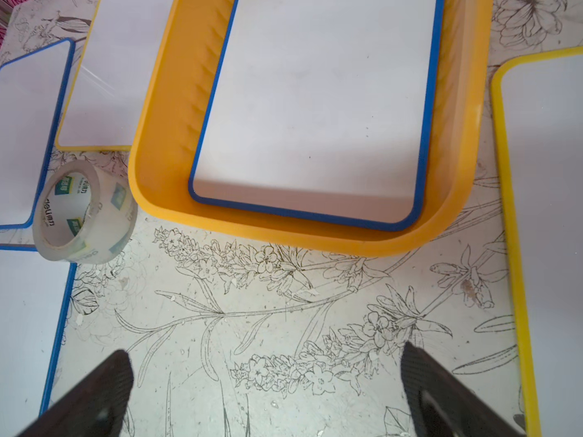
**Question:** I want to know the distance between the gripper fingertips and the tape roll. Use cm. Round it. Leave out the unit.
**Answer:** 34

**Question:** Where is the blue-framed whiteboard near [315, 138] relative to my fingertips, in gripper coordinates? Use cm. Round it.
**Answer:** right: 4, then up: 3, then forward: 19

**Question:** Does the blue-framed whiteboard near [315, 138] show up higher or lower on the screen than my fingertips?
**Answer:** higher

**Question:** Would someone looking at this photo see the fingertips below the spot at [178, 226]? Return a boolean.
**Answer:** true

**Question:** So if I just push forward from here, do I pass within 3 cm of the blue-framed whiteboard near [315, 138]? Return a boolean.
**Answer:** false

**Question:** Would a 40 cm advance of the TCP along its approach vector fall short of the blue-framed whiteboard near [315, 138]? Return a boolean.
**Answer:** false

